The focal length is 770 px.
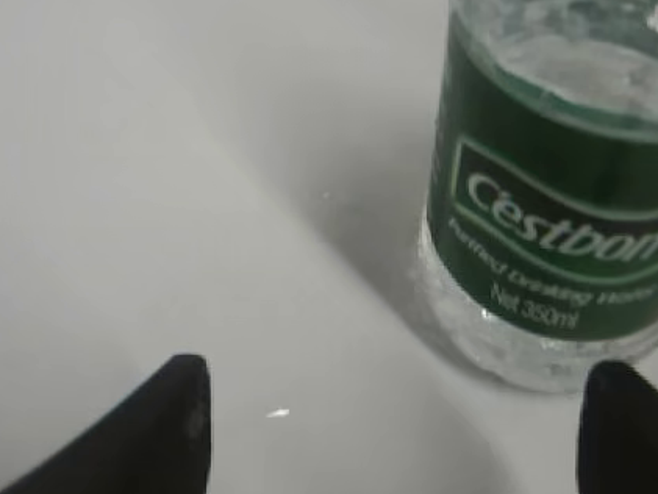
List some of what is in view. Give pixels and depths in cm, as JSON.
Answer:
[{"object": "bottle", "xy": [608, 153], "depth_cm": 10.6}]

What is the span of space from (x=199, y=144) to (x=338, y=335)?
75mm

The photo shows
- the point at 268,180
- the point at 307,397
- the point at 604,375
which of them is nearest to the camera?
the point at 604,375

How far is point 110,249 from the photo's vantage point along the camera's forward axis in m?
0.197

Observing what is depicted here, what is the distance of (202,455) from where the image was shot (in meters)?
0.117

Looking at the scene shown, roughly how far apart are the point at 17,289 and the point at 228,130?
0.229ft

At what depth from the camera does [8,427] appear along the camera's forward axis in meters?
0.168

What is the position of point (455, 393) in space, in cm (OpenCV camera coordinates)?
(2.8, 3.2, 16.9)

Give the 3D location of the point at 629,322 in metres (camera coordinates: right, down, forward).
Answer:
(0.055, 0.014, 0.139)

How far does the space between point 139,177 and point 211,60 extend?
0.173 feet

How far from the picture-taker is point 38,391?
17.3 cm

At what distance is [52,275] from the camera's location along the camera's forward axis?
0.631ft

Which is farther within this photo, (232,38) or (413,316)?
(232,38)

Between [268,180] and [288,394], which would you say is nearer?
[288,394]

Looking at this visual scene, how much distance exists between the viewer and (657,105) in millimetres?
104

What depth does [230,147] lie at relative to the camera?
0.715 ft

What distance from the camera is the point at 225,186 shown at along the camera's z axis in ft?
0.685

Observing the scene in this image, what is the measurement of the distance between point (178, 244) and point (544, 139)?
0.112 metres
